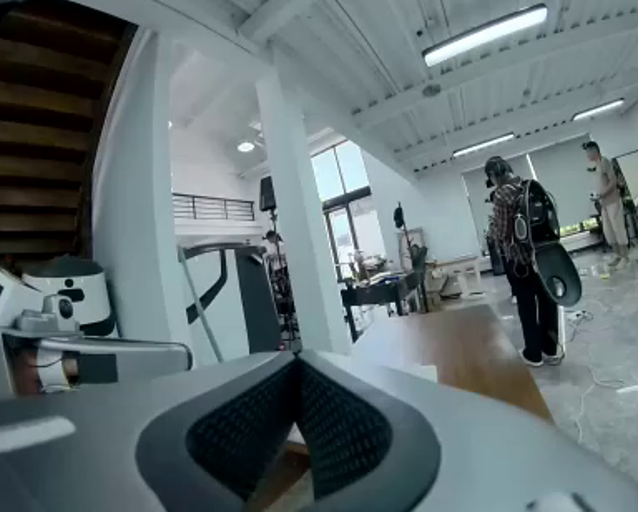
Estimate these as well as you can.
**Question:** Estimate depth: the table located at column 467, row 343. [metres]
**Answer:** 0.797

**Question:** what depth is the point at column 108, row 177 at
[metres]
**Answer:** 1.540

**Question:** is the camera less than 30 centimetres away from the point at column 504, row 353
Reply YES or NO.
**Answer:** NO

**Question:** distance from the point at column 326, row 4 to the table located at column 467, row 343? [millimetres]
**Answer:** 2248

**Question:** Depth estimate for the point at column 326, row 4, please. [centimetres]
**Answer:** 133.5

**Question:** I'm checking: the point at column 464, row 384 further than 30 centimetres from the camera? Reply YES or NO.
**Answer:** YES

